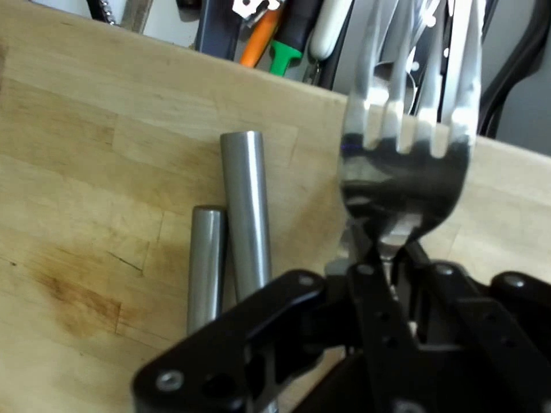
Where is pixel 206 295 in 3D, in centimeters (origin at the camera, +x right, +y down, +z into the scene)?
(-3.8, 4.9, 23.4)

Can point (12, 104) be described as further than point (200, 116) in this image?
Yes

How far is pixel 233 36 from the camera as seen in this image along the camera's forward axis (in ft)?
1.316

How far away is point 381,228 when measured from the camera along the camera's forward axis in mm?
154

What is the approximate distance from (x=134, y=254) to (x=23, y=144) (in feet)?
0.312

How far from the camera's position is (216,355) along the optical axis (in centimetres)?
9.2

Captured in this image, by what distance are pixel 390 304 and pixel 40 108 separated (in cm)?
24.5

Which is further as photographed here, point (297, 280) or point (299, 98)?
point (299, 98)

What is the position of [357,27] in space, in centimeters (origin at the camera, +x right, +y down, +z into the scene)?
(7.1, -15.5, 36.1)

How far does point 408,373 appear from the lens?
76 mm

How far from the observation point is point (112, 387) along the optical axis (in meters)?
0.297

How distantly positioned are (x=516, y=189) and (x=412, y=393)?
0.174m

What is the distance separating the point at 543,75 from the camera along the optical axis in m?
0.330

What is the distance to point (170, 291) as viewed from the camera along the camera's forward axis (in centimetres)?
26.9

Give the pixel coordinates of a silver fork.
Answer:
(407, 178)

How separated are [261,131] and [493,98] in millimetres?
230

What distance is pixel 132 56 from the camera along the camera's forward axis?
0.786 ft

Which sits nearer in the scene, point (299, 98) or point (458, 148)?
point (458, 148)
